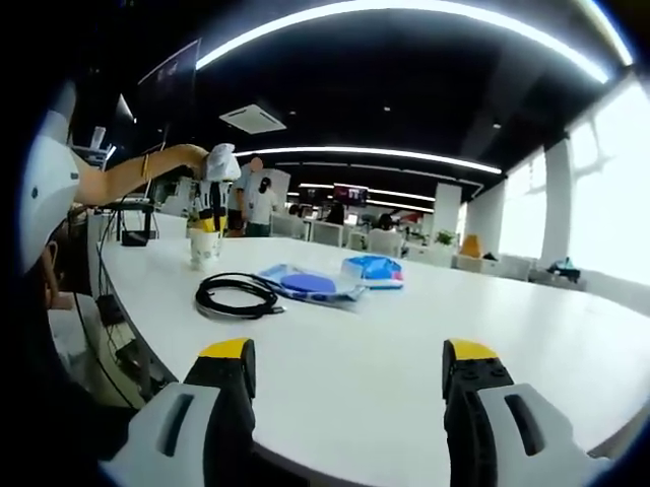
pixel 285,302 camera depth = 0.33 m
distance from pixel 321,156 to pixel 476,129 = 3.39 m
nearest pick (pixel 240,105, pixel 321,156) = Pixel 240,105
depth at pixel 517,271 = 1.96 m
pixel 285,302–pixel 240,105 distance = 3.78 m
